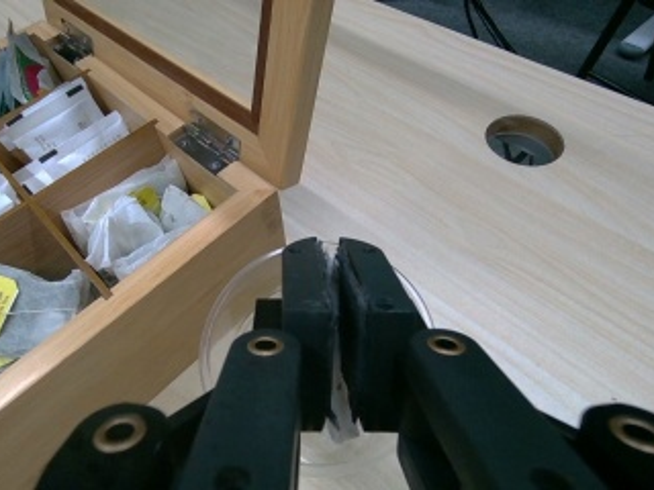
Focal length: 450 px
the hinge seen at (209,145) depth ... 21.3 cm.
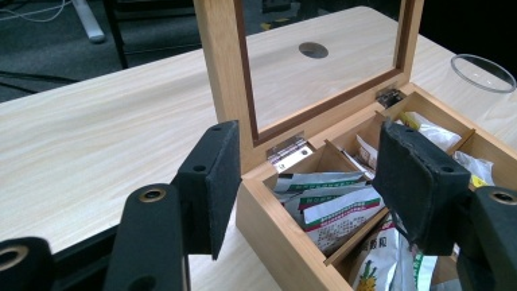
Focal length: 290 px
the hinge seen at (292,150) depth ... 23.0 cm.
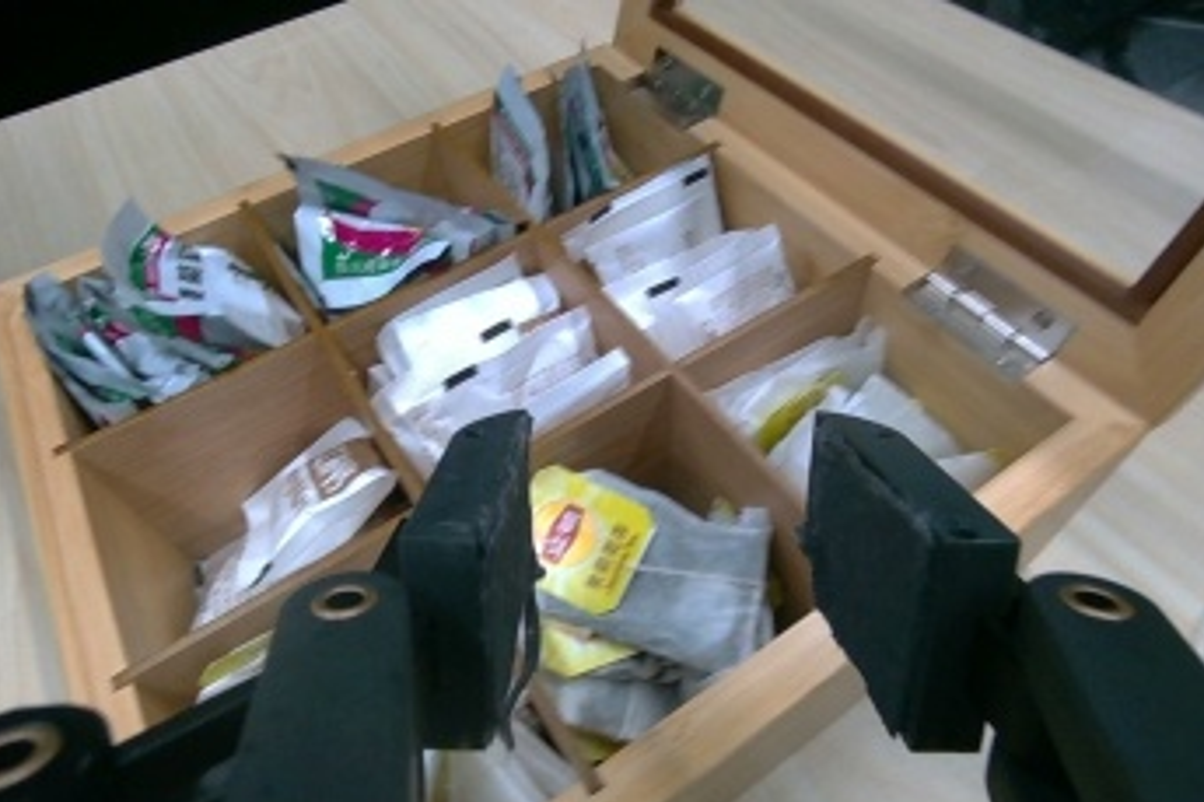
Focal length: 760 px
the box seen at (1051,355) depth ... 19.1 cm.
